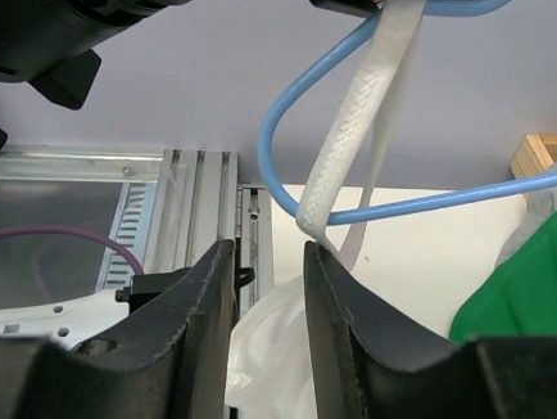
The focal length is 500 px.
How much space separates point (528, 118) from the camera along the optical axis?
23.17 inches

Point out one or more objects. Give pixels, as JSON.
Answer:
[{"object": "light blue hanger", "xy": [474, 196]}]

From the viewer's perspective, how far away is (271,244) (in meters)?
0.533

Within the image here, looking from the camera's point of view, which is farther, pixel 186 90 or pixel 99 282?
pixel 186 90

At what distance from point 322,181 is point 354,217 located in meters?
0.021

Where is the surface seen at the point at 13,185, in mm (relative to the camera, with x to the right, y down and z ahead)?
(-296, -26, 554)

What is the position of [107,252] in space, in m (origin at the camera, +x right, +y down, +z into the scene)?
(-0.171, 0.043, 0.503)

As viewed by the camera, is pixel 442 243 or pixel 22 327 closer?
pixel 22 327

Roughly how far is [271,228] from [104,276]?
0.178 metres

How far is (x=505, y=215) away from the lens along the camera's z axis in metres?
0.581

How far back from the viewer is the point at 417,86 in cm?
55.4

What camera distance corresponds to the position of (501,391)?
0.033 meters

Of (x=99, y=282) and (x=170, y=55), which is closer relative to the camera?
(x=99, y=282)

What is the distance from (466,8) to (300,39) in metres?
0.423

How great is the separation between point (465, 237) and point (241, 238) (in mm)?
245

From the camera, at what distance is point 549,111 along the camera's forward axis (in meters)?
0.581

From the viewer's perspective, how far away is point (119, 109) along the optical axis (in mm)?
565

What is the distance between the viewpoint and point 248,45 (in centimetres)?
51.1
